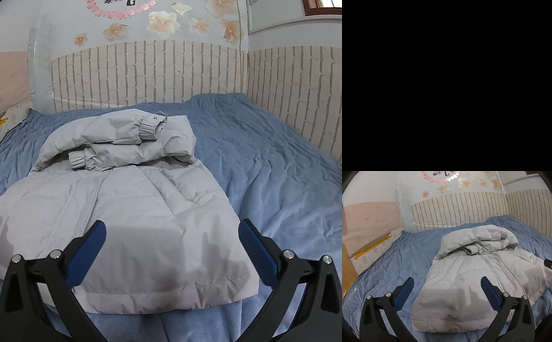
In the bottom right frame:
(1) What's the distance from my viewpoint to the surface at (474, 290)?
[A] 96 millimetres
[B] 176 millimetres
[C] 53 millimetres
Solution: [B]
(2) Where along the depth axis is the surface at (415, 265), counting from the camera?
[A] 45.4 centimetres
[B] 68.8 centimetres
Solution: [A]
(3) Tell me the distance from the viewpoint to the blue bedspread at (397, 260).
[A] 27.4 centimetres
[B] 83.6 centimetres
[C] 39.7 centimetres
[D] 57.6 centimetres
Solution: [D]
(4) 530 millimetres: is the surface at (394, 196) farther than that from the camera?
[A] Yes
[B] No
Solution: [A]
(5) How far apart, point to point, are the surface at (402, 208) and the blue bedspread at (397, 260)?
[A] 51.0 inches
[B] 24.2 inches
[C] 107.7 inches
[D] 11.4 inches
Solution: [A]
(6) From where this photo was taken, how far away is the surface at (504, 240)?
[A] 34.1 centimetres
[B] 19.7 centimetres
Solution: [A]
